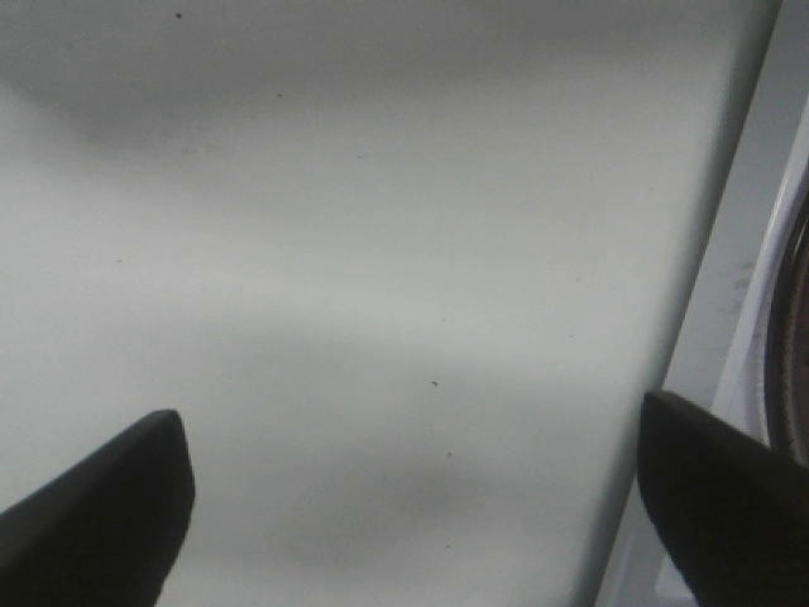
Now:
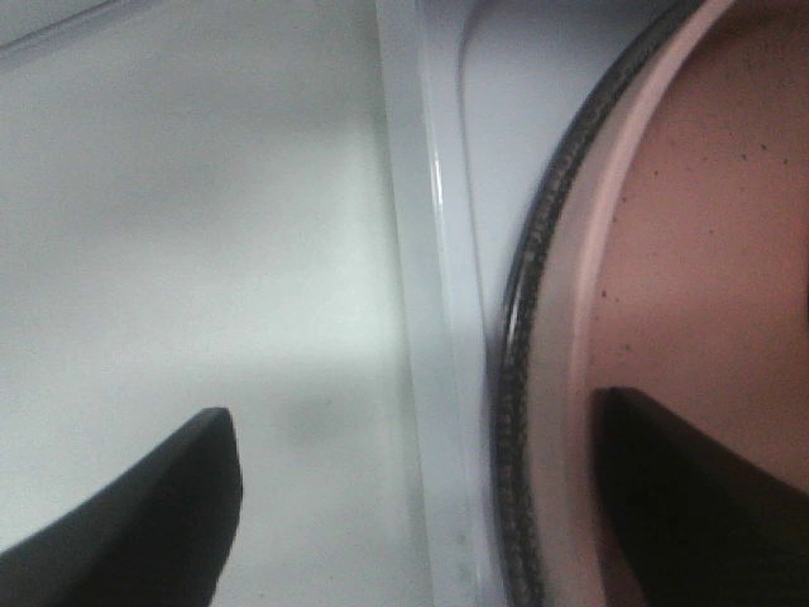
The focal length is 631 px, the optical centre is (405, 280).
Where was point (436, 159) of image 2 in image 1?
out of view
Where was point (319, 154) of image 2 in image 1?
[723, 27]
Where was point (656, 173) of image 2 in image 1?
out of view
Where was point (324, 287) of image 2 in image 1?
[694, 112]
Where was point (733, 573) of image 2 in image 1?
on the gripper
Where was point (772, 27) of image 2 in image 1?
out of view
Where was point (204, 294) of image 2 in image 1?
[632, 86]
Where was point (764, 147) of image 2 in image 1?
out of view
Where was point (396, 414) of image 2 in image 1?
[702, 207]
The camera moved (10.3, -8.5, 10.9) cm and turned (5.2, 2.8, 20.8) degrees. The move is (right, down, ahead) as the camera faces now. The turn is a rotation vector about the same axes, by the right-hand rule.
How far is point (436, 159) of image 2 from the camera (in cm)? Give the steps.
Same point in image 1: out of view, so can't triangulate
Estimated depth ≈ 13.4 cm
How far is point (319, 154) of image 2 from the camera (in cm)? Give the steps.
Same point in image 1: (723, 27)
Lens distortion: small
With the camera's turn undone = (723, 27) rotated by (-5.2, -2.8, -20.8) degrees = (581, 10)
Parallax in x = 581 - 319 = 262 px
Pixels from centre = 581 - 405 = 176 px
Depth = (focal length · move right - pixels from centre · move ahead) / parallax = (631 · 10.3 - 176 · 10.9) / 262 = (6499.3 - 1918.4) / 262 = 4580.9 / 262 = 17.5 cm
